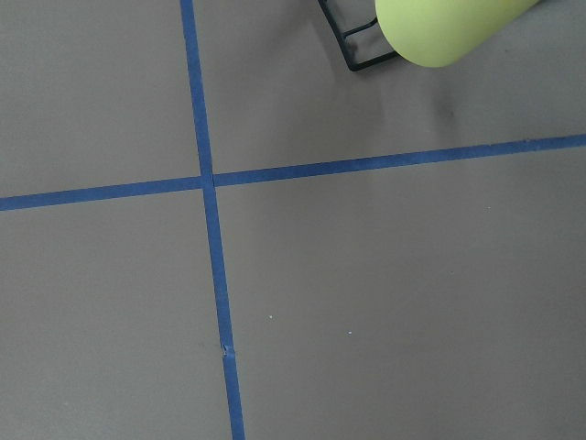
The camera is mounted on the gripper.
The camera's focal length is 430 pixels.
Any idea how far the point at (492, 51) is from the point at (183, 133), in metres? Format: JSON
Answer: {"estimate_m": 0.27}
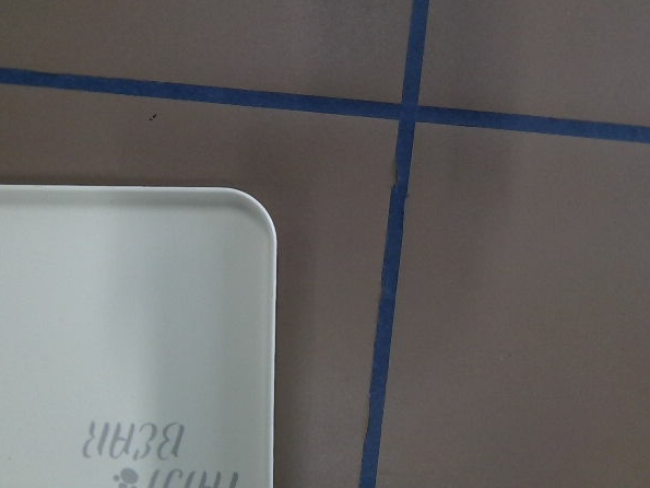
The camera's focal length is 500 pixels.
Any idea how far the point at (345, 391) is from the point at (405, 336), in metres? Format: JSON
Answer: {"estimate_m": 0.05}
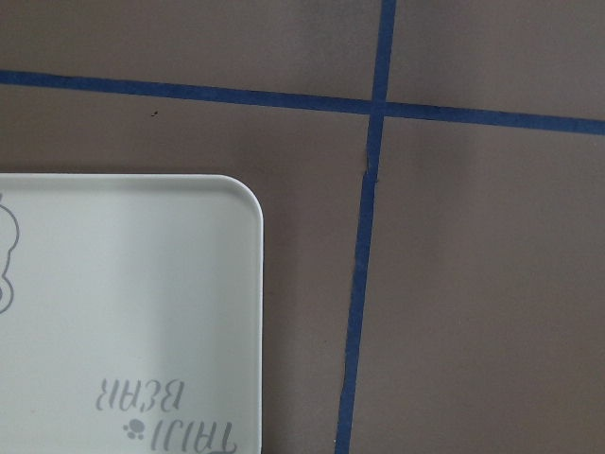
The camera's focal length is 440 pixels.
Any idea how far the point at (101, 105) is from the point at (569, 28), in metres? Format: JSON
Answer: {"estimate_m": 0.34}
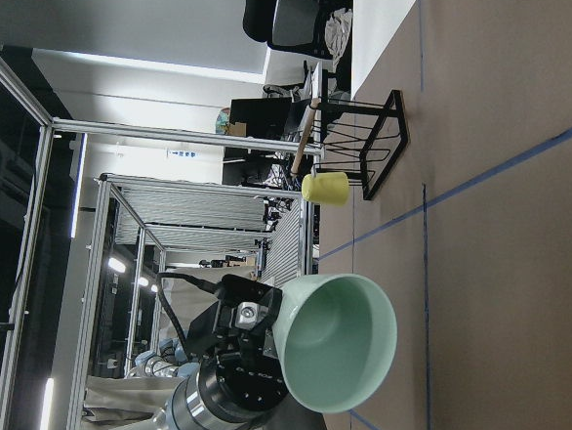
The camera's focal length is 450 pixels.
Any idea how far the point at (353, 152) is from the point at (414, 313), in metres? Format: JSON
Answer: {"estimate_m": 0.55}
